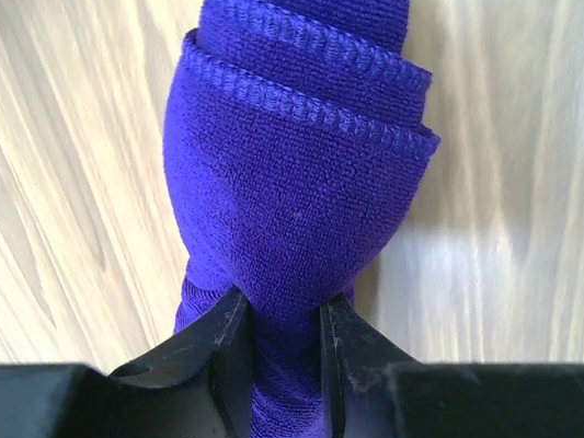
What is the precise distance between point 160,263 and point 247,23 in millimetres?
158

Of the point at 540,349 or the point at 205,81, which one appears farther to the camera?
the point at 540,349

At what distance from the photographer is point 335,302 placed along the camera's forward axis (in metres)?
0.115

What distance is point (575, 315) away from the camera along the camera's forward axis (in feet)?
0.495

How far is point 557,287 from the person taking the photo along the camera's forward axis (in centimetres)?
15.0

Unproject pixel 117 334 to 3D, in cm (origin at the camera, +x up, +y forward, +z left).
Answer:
(-7.4, 27.5, 11.2)

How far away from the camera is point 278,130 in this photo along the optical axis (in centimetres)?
10.1

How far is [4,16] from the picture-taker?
203 millimetres

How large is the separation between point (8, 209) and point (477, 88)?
0.267 metres

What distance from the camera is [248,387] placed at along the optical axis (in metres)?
0.115

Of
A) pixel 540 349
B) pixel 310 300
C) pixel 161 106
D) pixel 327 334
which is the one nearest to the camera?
pixel 327 334

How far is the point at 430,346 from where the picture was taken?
0.182m

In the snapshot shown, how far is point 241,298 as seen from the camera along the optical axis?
0.119 meters

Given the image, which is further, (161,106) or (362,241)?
(161,106)

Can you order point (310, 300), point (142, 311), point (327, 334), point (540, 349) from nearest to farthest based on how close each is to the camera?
1. point (327, 334)
2. point (310, 300)
3. point (540, 349)
4. point (142, 311)

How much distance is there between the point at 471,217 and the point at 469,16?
0.065m

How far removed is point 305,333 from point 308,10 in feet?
0.274

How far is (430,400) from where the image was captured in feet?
0.105

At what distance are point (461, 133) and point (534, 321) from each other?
7.8cm

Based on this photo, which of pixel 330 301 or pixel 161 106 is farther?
pixel 161 106

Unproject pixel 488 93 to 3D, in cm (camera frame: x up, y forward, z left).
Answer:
(4.0, 13.5, -6.2)

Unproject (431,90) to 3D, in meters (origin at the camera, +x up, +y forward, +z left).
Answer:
(0.042, 0.141, -0.046)

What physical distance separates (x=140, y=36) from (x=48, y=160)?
96mm
